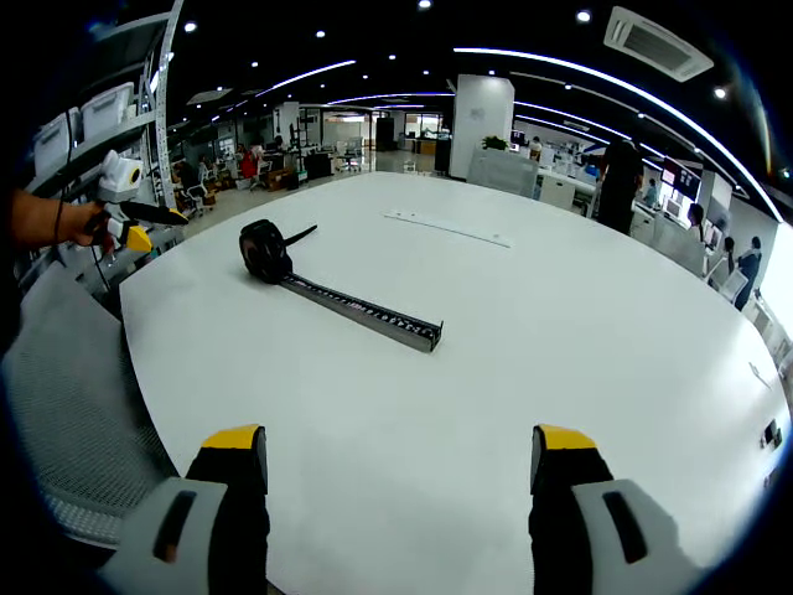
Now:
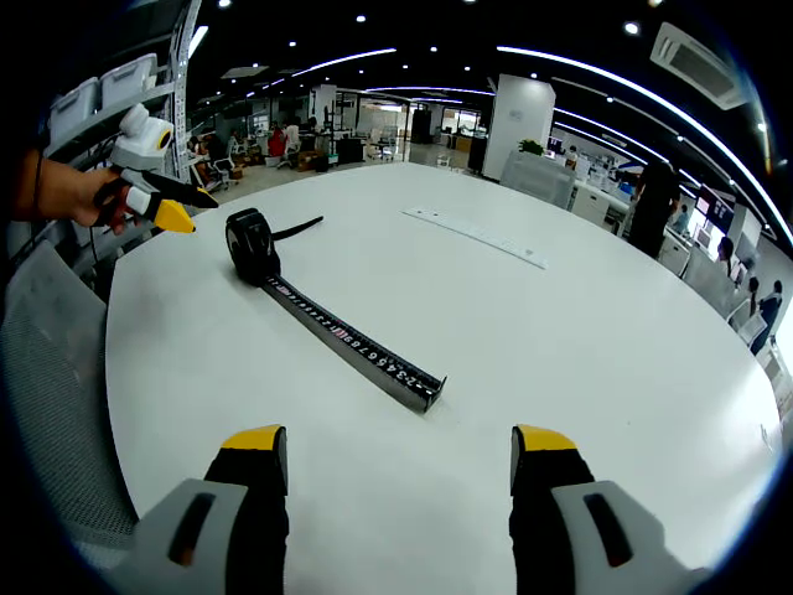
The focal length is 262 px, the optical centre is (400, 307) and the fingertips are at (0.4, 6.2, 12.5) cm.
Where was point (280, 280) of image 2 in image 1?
[295, 276]
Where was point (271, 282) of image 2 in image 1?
[287, 278]
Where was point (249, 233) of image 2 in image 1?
[267, 239]
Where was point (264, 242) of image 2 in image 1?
[279, 246]
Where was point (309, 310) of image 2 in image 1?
[327, 294]
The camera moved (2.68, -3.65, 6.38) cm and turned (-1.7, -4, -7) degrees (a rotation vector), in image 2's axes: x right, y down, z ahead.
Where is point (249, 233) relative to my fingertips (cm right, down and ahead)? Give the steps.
Match in image 1: (267, 239)
Lens distortion: too large to triangulate
Estimated depth ≈ 25.6 cm
Right of the camera ≈ -17.2 cm
Down from the camera ≈ -8.5 cm
From the fingertips = (right, down, depth) - fingertips = (-17.2, -8.5, 25.6) - (0.4, 6.2, 12.5) = (-17.6, -14.7, 13.1) cm
If I closed now, would that point be between the fingertips? no
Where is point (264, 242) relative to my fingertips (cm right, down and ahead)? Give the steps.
Match in image 1: (279, 246)
Lens distortion: too large to triangulate
Estimated depth ≈ 27.1 cm
Right of the camera ≈ -15.9 cm
Down from the camera ≈ -7.7 cm
From the fingertips = (right, down, depth) - fingertips = (-15.9, -7.7, 27.1) - (0.4, 6.2, 12.5) = (-16.3, -13.9, 14.6) cm
If I closed now, would that point be between the fingertips? no
